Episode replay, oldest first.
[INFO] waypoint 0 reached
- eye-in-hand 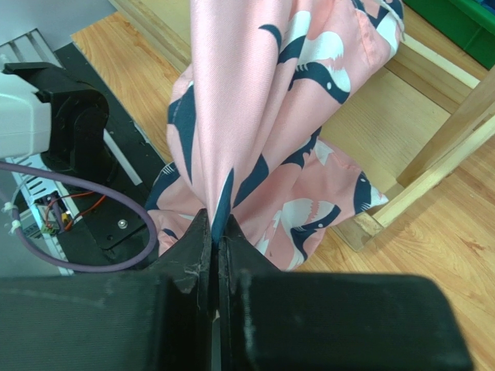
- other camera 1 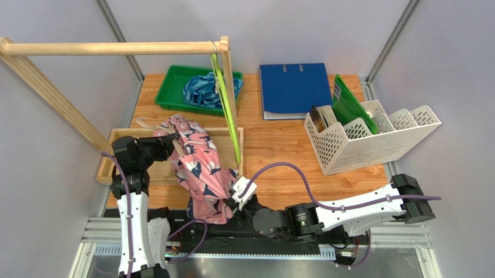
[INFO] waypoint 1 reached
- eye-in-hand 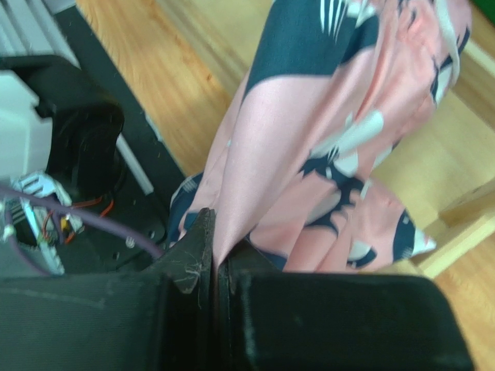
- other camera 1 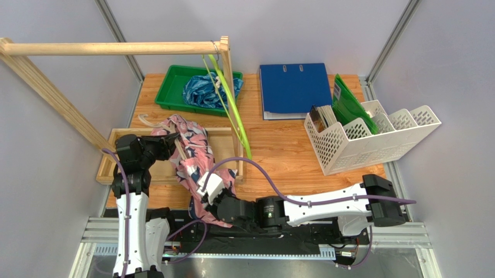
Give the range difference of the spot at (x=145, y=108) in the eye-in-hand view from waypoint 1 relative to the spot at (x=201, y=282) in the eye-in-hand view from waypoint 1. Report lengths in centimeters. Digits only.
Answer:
31.1
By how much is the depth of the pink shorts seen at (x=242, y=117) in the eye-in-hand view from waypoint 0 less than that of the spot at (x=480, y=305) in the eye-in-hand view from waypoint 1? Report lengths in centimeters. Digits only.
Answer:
21.0
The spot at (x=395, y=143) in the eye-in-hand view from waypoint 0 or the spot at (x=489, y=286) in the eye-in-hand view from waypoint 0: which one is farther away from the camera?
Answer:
spot at (x=395, y=143) in the eye-in-hand view from waypoint 0
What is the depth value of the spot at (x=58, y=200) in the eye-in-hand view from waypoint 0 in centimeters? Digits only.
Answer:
38.1
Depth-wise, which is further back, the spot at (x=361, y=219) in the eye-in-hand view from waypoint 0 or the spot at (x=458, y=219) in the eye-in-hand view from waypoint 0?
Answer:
spot at (x=458, y=219) in the eye-in-hand view from waypoint 0
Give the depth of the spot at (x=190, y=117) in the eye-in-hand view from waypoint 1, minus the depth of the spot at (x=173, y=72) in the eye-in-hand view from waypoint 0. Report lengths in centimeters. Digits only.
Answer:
-9.3
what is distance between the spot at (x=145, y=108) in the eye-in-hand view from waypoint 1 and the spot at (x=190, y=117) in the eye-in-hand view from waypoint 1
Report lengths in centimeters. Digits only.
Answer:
5.6
